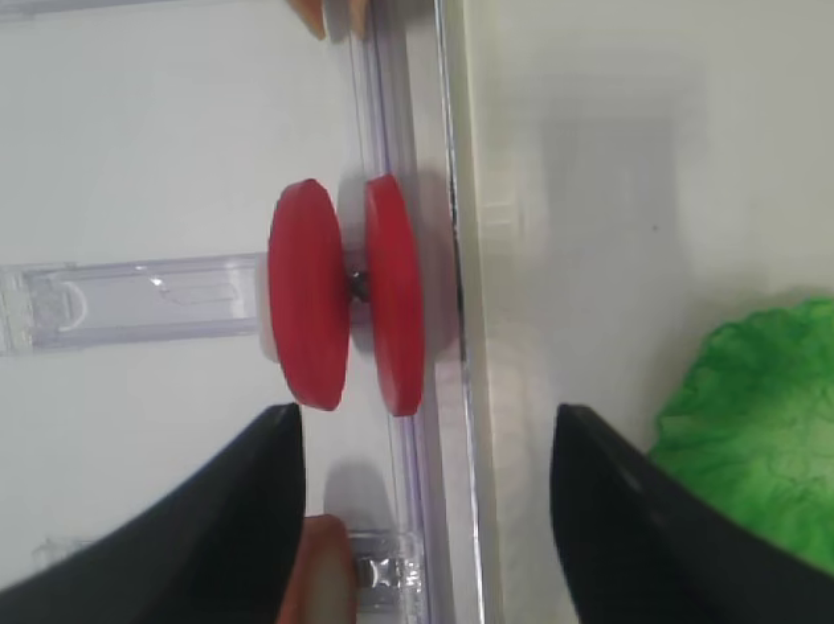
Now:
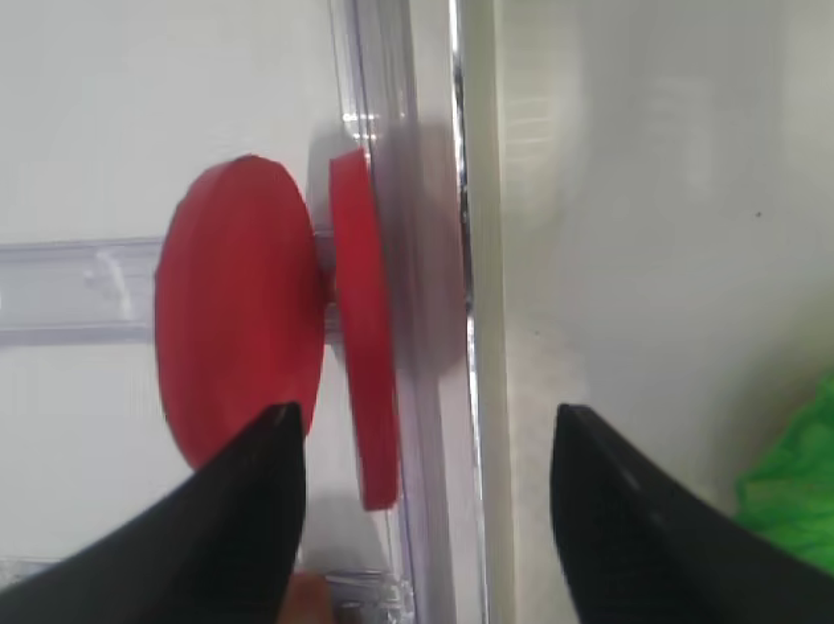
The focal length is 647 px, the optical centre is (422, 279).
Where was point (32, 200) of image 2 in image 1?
[122, 231]
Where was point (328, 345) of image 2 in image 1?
[352, 336]
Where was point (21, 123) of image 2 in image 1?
[120, 173]
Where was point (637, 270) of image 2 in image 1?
[576, 270]
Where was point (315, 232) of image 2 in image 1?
[343, 247]
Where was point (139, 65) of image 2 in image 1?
[215, 131]
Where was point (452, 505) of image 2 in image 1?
[446, 463]
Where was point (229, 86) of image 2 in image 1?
[281, 145]
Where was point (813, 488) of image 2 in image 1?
[710, 419]
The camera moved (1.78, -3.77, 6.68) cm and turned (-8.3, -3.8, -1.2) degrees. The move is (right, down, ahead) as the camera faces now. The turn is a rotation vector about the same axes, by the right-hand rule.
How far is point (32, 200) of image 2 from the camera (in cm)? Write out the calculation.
In image 1: (122, 231)
Lens distortion: small
Corrected for the turn = (122, 231) rotated by (8.3, 3.8, 1.2) degrees = (169, 132)
Parallax in x = 169 - 32 = 137 px
Pixels from centre = 169 - 422 = -253 px
Depth = (focal length * move right - pixels from centre * move ahead) / parallax = (647 * 1.78 - (-253) * 6.68) / 137 = (1151.66 - (-1690.04)) / 137 = 2841.7 / 137 = 20.7 cm
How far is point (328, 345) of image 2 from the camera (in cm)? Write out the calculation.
In image 1: (352, 336)
Lens distortion: small
Corrected for the turn = (352, 336) rotated by (8.3, 3.8, 1.2) degrees = (395, 241)
Parallax in y = 241 - 345 = -104 px
Pixels from centre = 241 - 279 = -38 px
Depth = (focal length * move down - pixels from centre * move ahead) / parallax = (647 * (-3.77) - (-38) * 6.68) / (-104) = (-2439.19 - (-253.84)) / (-104) = -2185.35 / (-104) = 21.0 cm
